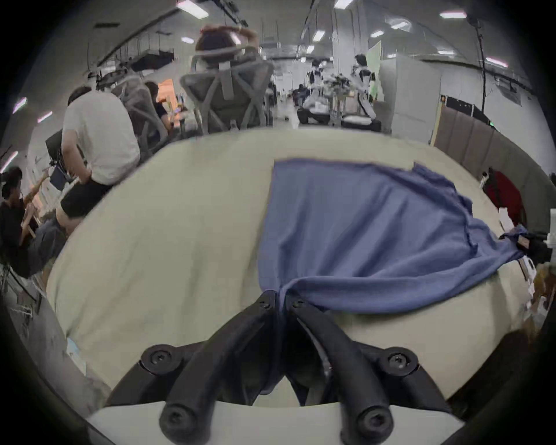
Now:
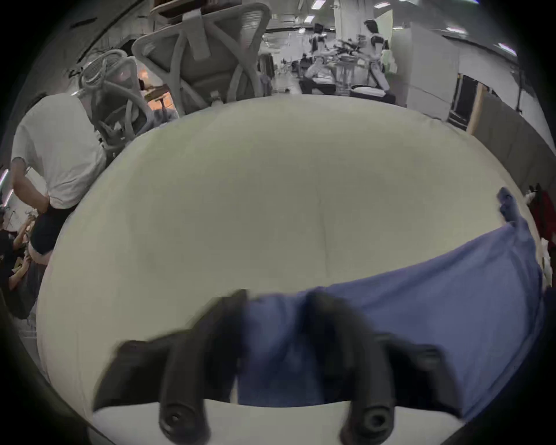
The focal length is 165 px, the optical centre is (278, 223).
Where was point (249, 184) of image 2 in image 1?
[263, 166]
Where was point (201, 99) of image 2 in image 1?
[222, 123]
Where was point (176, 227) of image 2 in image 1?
[231, 178]
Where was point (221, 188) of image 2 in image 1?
[251, 167]
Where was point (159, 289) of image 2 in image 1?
[225, 193]
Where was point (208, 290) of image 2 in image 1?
[249, 191]
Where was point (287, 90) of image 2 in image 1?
[287, 119]
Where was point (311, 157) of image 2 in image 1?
[292, 158]
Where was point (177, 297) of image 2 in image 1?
[235, 194]
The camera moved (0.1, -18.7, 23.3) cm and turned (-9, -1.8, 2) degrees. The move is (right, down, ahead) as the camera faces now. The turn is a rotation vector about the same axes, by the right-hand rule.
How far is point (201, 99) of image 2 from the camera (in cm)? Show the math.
Match in image 1: (222, 123)
Lens distortion: too large to triangulate
Depth ≈ 55.8 cm
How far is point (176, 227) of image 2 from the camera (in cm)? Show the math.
Match in image 1: (231, 178)
Lens distortion: too large to triangulate
Depth ≈ 17.2 cm
